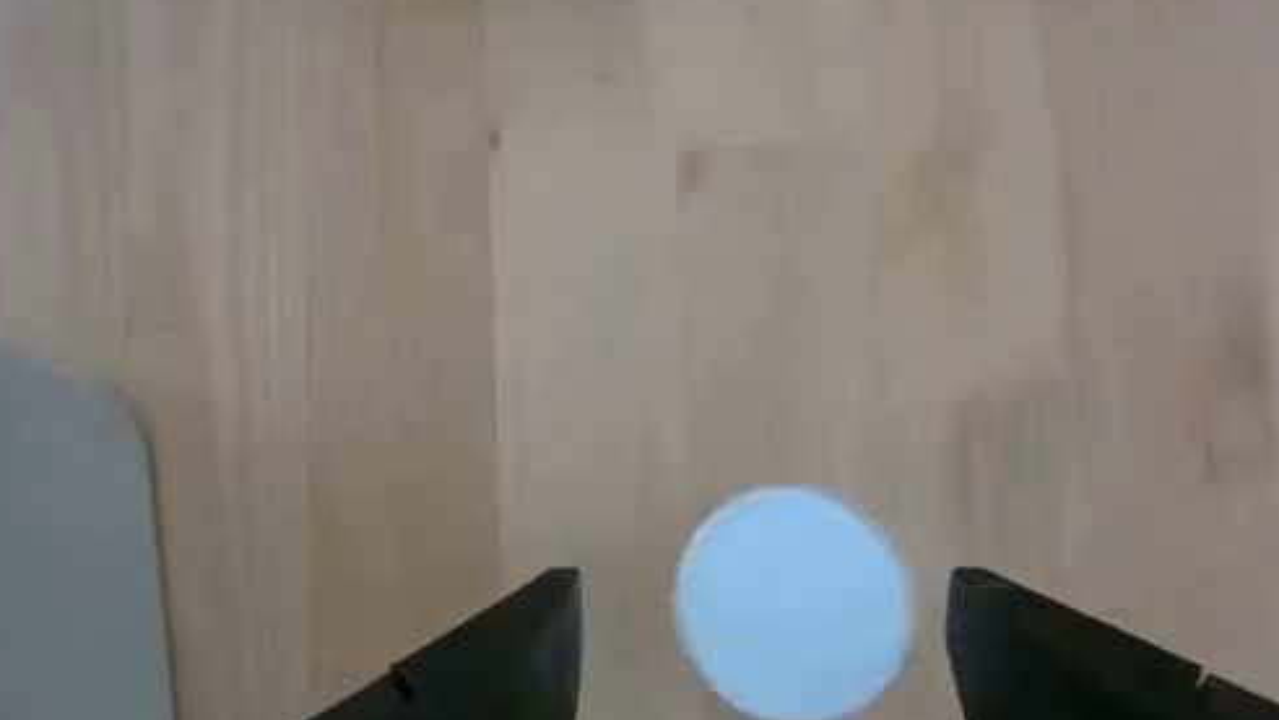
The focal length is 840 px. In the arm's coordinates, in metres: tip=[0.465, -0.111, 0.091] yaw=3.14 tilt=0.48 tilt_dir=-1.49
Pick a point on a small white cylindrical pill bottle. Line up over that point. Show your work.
Small white cylindrical pill bottle: at (794, 604)
Going straight down, the gripper lands at: (754, 592)
Error right in the image: about 0.006 m
Error up in the image: about -0.002 m
Image right, in the arm's axes = (cos(yaw), sin(yaw)) = (cos(3.14), sin(3.14)) = (-1.000, 0.002)
Image up, in the arm's axes = (-sin(yaw), cos(yaw)) = (-0.002, -1.000)
Move = error right * image right + error up * image up = 0.006 * (-1.000, 0.002) + (-0.002) * (-0.002, -1.000) = (-0.006, 0.002) m
New position = tip + move = (0.465, -0.111) + (-0.006, 0.002) = (0.459, -0.109) m
Length of the move = sqrt((-0.006)^2 + 0.002^2) = 0.006 m
Lined up to begin with (within 0.02 m)? 0.006 < 0.02, so yes
